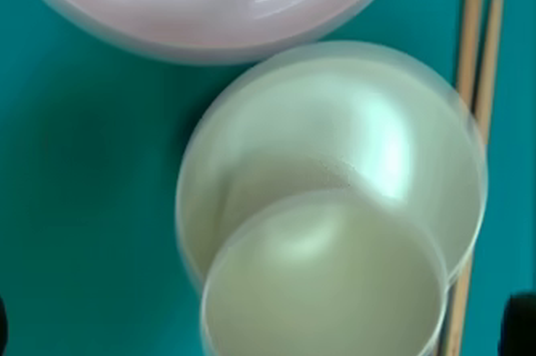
To center the gripper on the teal tray seen at 37,122, go left or right?
A) right B) left
B) left

How far should I advance the hand so its fingertips are level with the bowl seen at 341,117?
A) 4.7 in B) 9.1 in
A) 4.7 in

left or right of the gripper, the bowl seen at 341,117?
A) left B) right
B) right

What's the forward offset of the teal tray seen at 37,122 from the fingertips along the tool axis?
A) 3.2 in B) 8.9 in C) 5.3 in
C) 5.3 in

